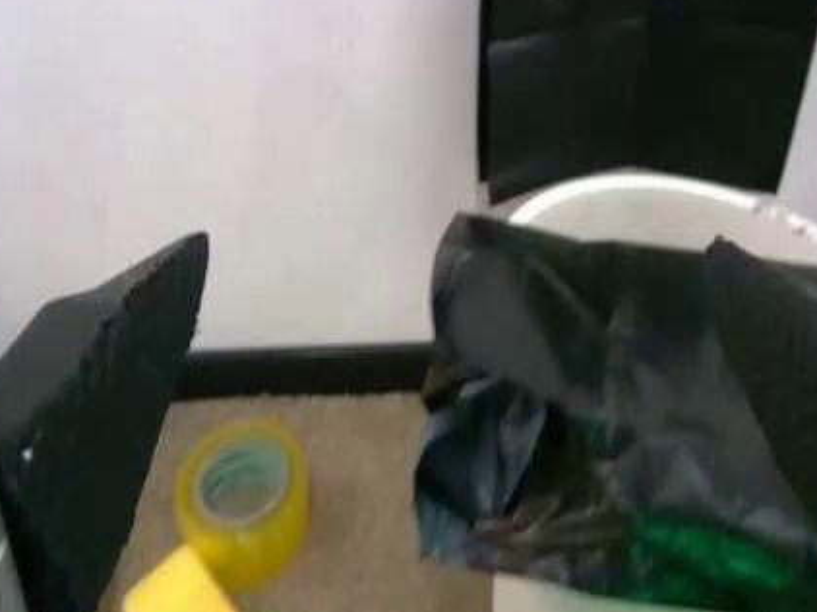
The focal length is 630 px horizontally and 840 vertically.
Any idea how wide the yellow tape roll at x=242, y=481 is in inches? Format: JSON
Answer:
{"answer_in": 4.7}
